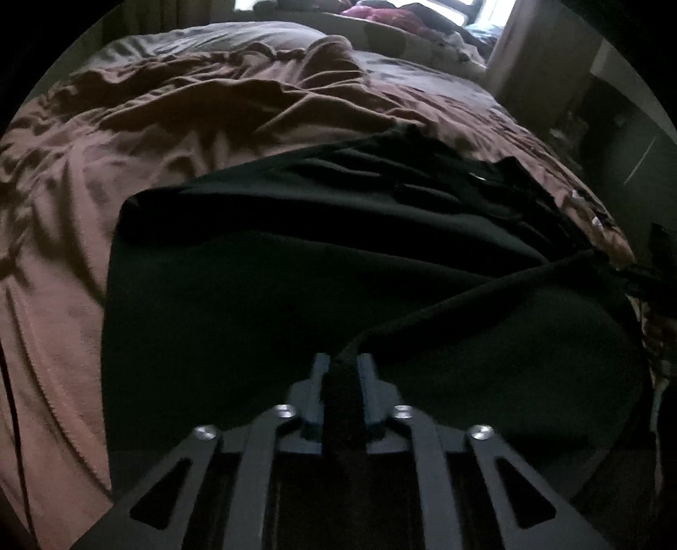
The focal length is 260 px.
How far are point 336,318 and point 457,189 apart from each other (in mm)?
162

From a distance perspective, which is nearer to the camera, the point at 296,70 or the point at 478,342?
the point at 478,342

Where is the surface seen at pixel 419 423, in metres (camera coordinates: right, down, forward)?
(0.025, 0.041, 0.072)

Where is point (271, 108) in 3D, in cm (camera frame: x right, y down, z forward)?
(-6.3, -17.3, 19.2)

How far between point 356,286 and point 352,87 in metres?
0.256

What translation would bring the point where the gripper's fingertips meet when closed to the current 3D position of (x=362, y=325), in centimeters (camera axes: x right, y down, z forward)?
(1.1, -1.9, -0.2)

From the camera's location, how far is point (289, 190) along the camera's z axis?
15.6 cm

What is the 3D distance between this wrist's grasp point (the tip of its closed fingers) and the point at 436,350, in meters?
0.053

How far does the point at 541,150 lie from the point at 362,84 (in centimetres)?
51.7

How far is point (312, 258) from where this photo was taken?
0.138 m

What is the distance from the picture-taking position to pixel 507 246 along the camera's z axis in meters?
0.184

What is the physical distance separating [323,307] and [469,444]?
9.0 cm

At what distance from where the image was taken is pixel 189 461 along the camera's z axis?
0.054 metres

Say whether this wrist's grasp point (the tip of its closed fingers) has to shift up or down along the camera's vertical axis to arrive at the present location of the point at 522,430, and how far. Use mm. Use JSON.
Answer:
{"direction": "down", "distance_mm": 38}

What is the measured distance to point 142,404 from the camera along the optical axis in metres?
0.087

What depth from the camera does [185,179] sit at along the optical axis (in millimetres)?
155

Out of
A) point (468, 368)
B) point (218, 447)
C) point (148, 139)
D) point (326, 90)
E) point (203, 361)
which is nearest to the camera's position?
point (218, 447)

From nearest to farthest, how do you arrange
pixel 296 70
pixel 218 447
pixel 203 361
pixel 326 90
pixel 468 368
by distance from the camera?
1. pixel 218 447
2. pixel 203 361
3. pixel 468 368
4. pixel 326 90
5. pixel 296 70

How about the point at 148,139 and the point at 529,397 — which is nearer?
the point at 529,397

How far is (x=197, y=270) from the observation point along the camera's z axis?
0.123 meters

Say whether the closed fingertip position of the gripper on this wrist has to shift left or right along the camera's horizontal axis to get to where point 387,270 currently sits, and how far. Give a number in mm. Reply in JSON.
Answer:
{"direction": "right", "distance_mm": 27}

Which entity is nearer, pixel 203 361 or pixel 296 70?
pixel 203 361

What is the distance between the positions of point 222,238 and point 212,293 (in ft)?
0.118

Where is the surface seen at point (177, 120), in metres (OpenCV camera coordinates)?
(-0.148, -0.158, 0.164)

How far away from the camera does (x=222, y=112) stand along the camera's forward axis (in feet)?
0.572

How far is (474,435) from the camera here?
0.065m

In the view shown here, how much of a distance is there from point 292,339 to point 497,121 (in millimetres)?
704
